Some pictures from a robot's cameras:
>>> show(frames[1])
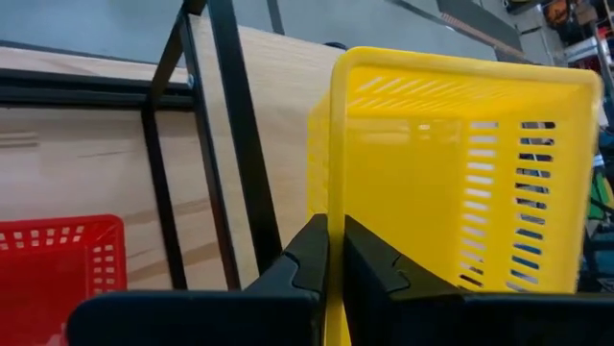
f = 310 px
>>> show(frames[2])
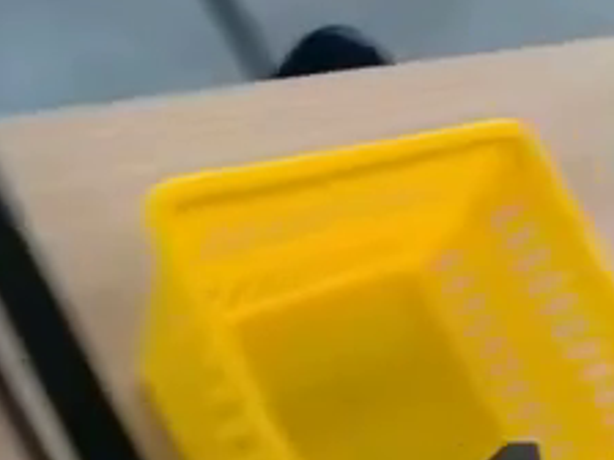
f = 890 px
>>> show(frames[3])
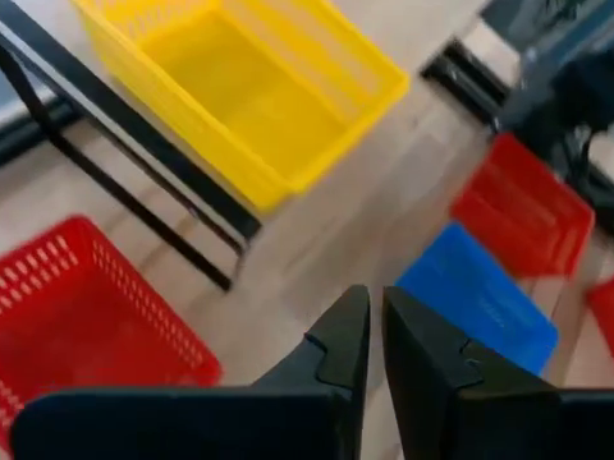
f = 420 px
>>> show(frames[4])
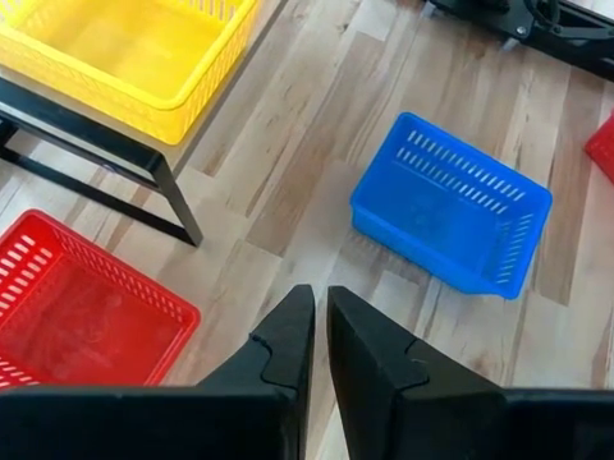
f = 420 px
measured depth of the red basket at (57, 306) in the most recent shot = 32 cm.
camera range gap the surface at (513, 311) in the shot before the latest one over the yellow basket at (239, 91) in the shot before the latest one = 13 cm.
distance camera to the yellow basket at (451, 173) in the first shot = 18 cm.
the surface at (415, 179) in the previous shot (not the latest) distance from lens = 48 cm.
